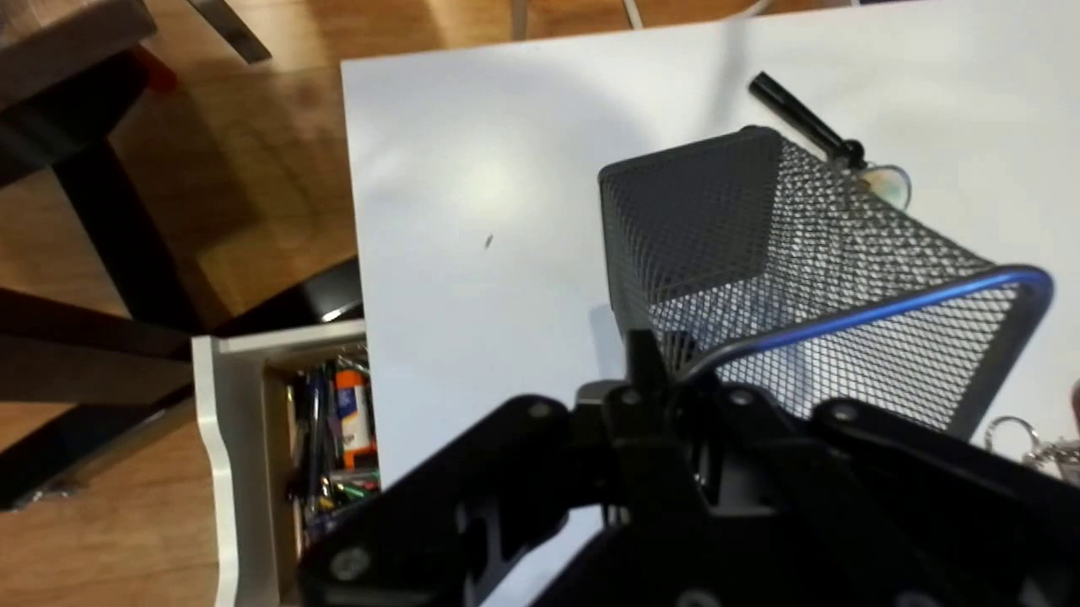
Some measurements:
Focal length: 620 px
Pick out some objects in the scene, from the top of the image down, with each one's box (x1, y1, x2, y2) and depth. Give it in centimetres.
1. black magnifying glass: [749, 72, 912, 211]; 32.0 cm
2. white drawer: [192, 320, 365, 607]; 58.4 cm

